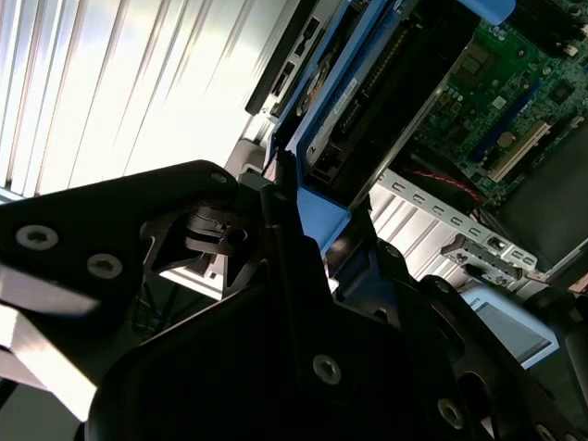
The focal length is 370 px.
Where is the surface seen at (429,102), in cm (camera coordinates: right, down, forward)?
(4.8, -4.2, 12.9)

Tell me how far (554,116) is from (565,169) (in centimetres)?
6.4

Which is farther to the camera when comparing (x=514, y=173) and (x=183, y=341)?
(x=514, y=173)

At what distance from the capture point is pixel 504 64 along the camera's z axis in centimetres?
40.6

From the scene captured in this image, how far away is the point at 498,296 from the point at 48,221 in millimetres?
622

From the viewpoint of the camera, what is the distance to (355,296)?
0.118 metres

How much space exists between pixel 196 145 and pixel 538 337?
0.622m

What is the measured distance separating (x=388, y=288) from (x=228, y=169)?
0.410 m

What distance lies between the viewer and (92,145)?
1.571ft

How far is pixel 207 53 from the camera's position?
16.47 inches

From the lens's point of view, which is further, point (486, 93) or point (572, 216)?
point (486, 93)

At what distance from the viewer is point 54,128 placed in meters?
0.467

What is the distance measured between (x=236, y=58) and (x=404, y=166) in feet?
0.783

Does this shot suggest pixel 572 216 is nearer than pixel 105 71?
Yes

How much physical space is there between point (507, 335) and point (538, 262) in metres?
0.286

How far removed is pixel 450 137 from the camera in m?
0.449

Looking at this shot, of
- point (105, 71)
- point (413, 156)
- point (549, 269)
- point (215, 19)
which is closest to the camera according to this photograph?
point (413, 156)

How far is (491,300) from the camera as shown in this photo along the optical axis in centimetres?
56.1

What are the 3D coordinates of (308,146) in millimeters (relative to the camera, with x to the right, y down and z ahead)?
(6, -31, 153)

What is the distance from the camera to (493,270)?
408 mm

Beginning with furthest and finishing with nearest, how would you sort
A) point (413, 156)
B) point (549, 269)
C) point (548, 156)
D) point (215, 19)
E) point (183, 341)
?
point (548, 156)
point (215, 19)
point (549, 269)
point (413, 156)
point (183, 341)

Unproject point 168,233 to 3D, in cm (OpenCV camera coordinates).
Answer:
(-3.5, 0.3, 10.2)

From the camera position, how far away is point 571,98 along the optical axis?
0.423 metres
